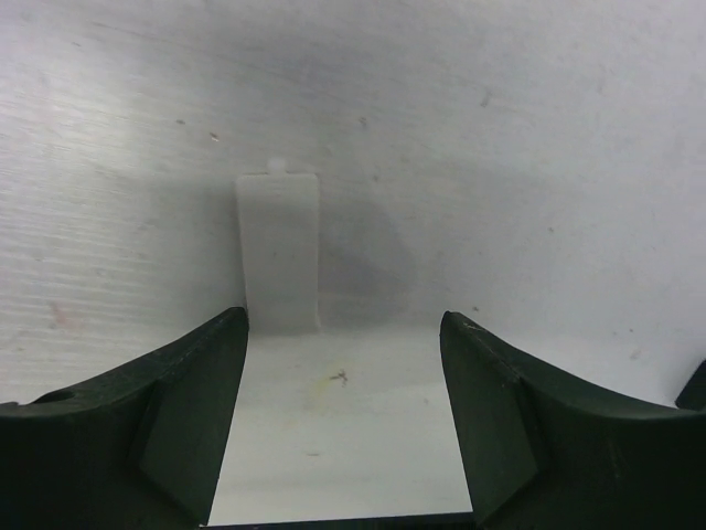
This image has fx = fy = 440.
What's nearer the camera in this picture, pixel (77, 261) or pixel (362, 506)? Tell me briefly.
Pixel (77, 261) is closest.
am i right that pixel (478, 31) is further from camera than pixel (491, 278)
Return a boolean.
False
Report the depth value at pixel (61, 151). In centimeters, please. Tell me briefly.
Roughly 11.3 cm from the viewpoint.
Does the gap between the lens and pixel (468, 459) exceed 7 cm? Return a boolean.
True
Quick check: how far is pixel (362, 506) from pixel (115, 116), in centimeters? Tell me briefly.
Around 22.0 cm.
